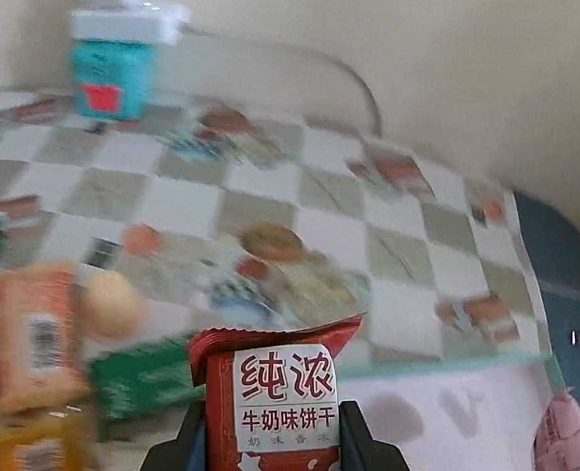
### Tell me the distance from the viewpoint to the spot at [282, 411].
9.9 centimetres

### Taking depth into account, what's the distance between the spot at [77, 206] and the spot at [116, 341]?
13.4 centimetres

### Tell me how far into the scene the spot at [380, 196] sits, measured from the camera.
38.9 centimetres

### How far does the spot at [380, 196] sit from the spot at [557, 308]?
24.6 centimetres

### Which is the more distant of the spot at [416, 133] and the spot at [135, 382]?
The spot at [416, 133]

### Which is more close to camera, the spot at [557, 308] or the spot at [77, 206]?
The spot at [77, 206]

